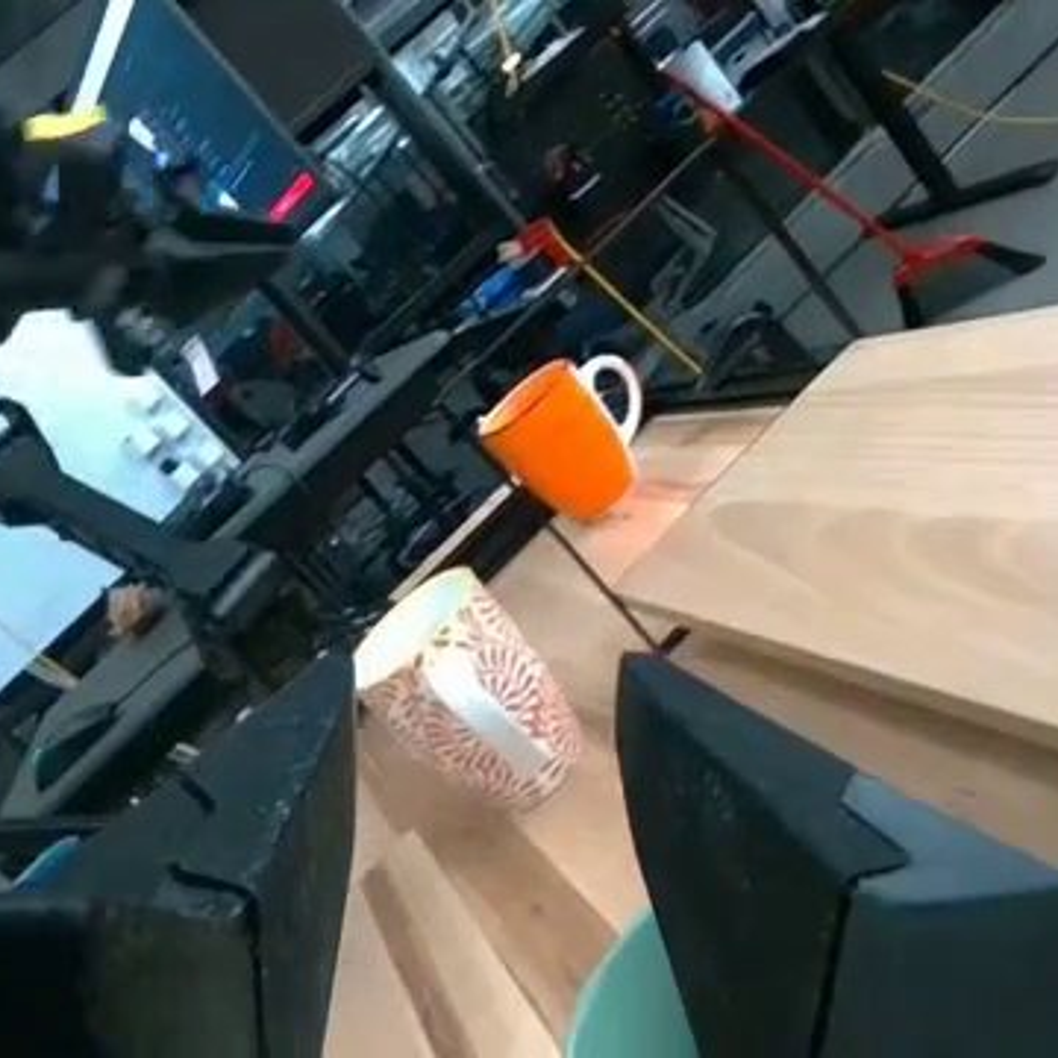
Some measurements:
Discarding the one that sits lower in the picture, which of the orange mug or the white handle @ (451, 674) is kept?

the orange mug

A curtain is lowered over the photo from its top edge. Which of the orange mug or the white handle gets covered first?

the orange mug

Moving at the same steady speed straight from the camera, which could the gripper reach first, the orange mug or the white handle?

the white handle

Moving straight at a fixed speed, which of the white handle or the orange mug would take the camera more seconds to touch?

the orange mug

